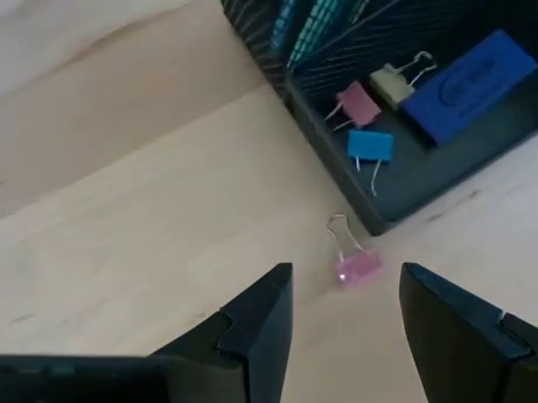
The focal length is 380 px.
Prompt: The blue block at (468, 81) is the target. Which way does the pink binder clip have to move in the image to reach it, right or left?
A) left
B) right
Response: B

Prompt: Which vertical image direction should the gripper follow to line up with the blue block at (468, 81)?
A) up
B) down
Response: A

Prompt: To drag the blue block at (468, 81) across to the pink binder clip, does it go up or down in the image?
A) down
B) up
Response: A

